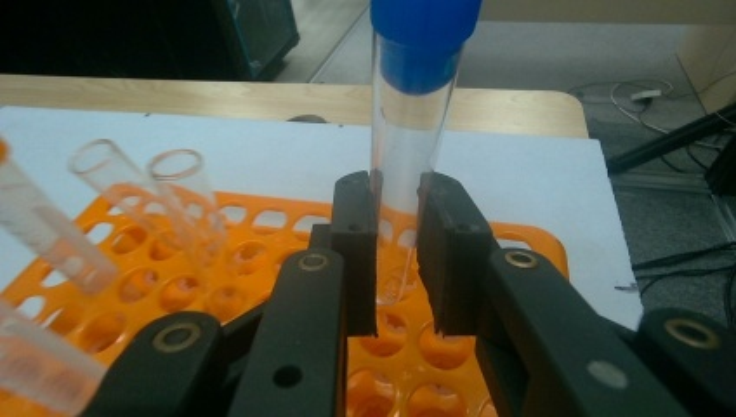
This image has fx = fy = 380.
Query: I'd like the distance from the camera to the surface at [172, 143]. Answer in centimeters.
Result: 33.2
Query: Does the camera see the orange rack at pixel [523, 237] from a shorter distance than the surface at [186, 94]? (yes/no)
Result: yes
Query: Going by depth from the camera, is the surface at [264, 231] the nearer one relative to the surface at [523, 289]? (yes/no)
Result: no
